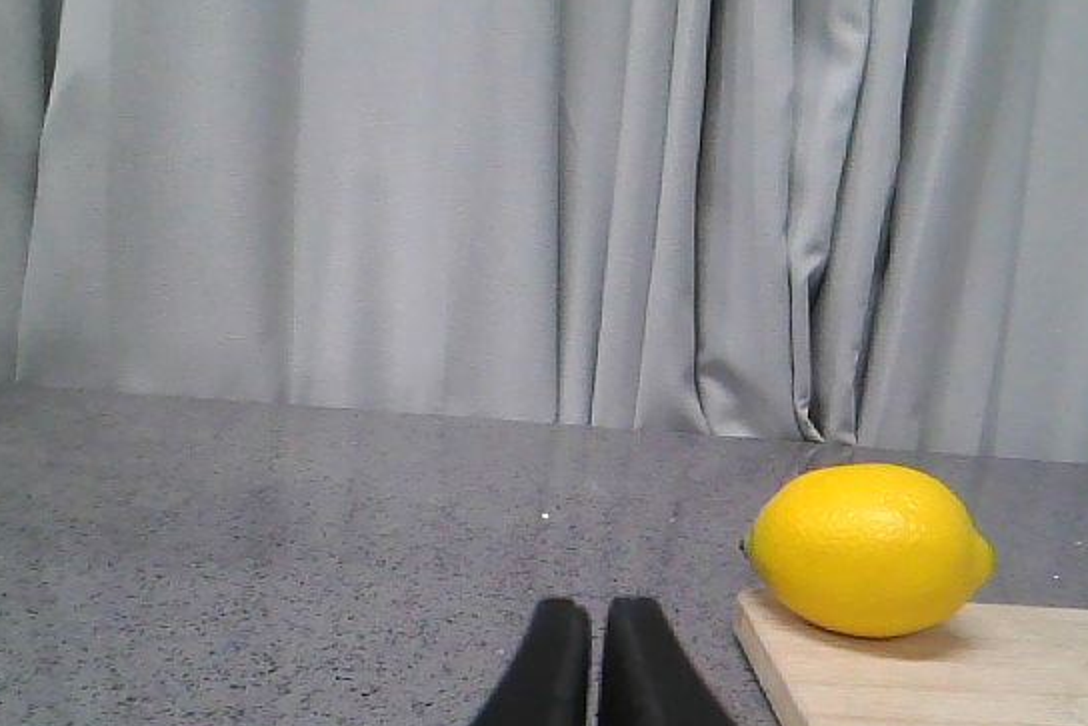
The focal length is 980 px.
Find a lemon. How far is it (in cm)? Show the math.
Position in the image: (873, 551)
Opposite edges: (796, 476), (943, 623)
Size in pixels = √((943 − 796)² + (623 − 476)²) = 208 px
True size ≈ 7.5 cm
Distance from the camera = focal length × true size ÷ size in pixels = 980 × 7.5 ÷ 208 = 35.3 cm
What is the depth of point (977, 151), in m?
0.73
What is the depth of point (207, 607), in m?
0.39
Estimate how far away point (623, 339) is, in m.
0.71
